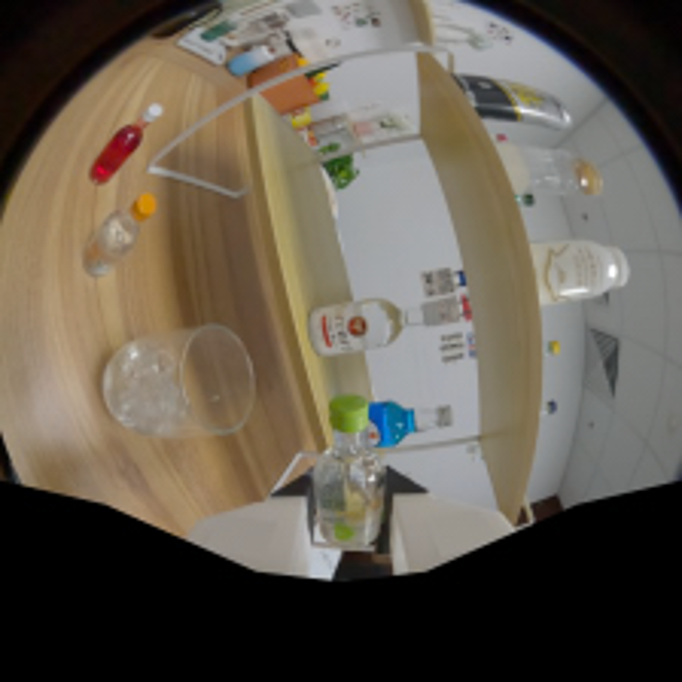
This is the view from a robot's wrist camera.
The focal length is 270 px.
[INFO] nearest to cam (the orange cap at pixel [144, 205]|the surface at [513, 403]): the orange cap at pixel [144, 205]
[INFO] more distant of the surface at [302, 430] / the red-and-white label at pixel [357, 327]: the surface at [302, 430]
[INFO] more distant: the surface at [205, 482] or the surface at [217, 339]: the surface at [205, 482]
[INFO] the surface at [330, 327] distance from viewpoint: 0.195 m
